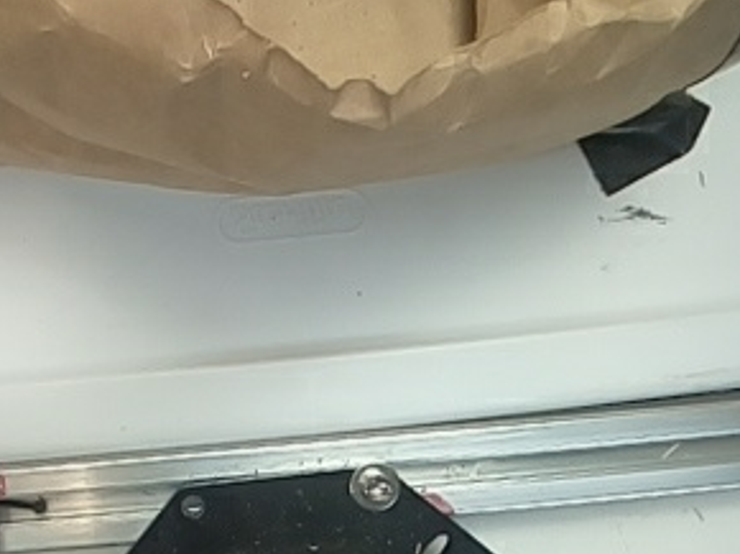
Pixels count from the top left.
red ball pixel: No red ball in this image
the spot at pixel (85,57)-the spot at pixel (651,320) closer to camera: The spot at pixel (85,57)
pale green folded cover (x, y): No pale green folded cover visible
